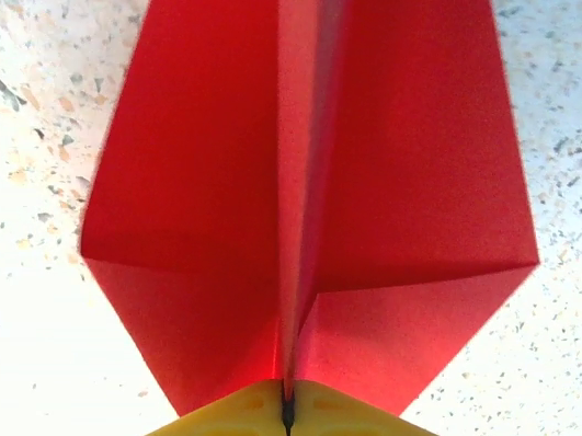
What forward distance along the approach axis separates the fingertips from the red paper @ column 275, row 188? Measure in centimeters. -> 3.0
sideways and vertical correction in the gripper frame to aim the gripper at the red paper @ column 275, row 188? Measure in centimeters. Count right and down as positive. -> -0.3, -3.9
